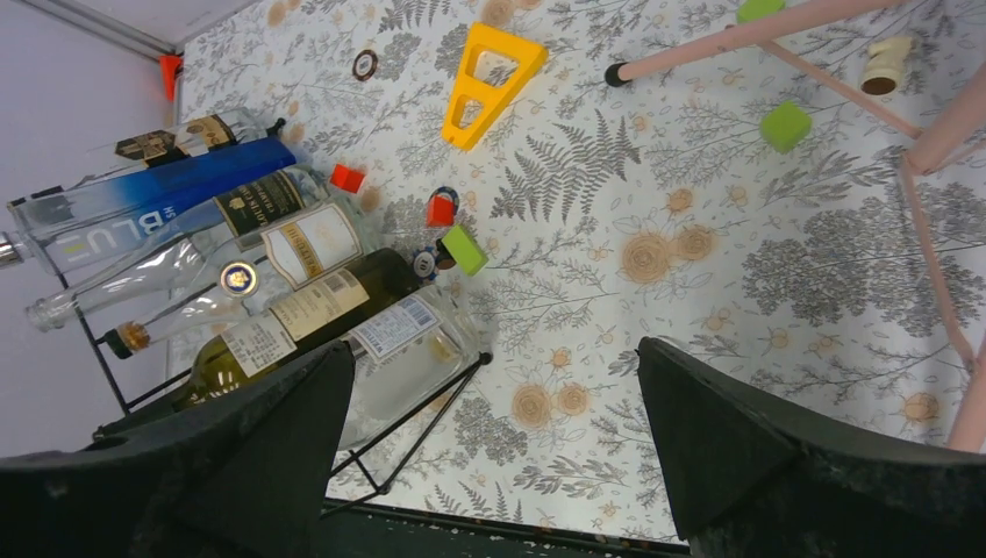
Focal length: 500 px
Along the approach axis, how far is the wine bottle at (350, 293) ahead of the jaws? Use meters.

About 0.215 meters, forward only.

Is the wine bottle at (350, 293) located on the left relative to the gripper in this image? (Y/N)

Y.

